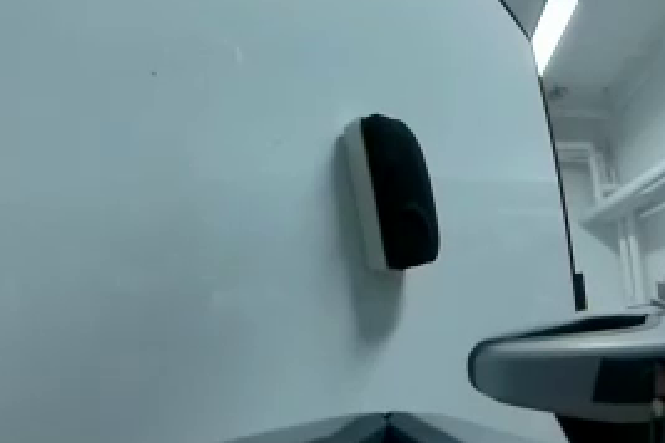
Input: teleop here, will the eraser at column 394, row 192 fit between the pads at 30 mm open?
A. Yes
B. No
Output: B
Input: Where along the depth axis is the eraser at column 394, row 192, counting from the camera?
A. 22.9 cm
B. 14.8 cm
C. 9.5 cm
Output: A
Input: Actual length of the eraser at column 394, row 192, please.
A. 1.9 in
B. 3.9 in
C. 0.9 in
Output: B
